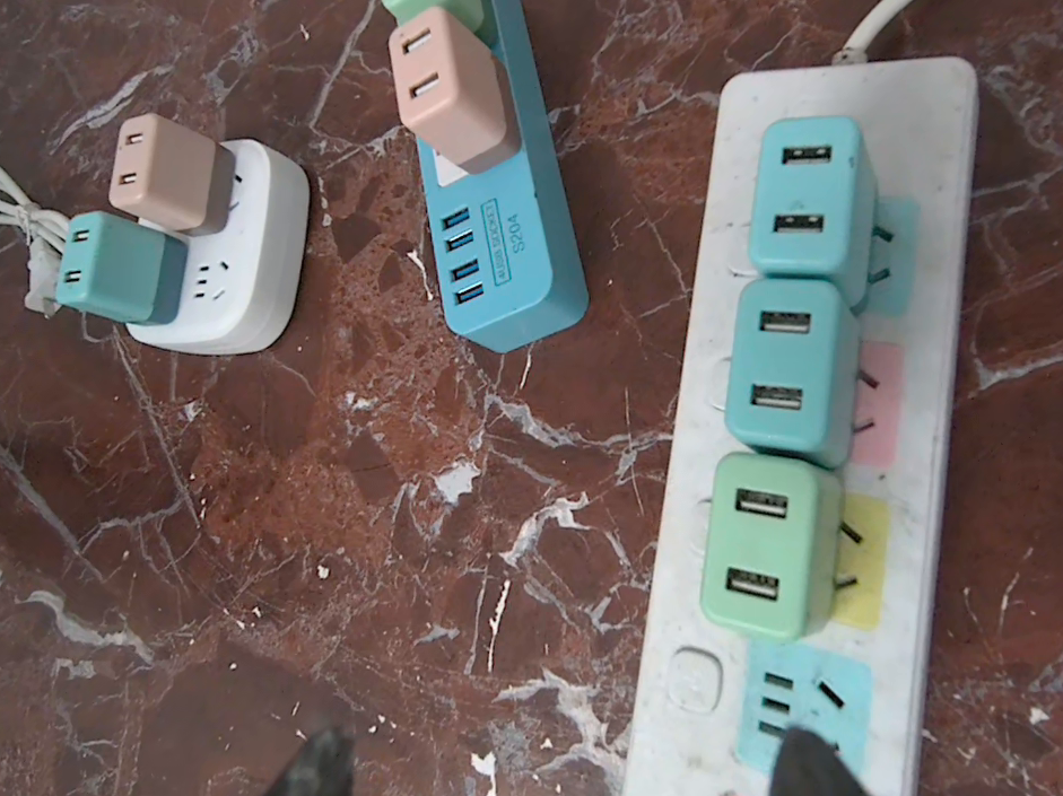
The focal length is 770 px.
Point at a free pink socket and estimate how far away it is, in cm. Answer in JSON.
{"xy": [450, 94], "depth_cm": 26.4}
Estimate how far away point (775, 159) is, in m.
0.206
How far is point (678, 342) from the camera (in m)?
0.288
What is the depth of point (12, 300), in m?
0.510
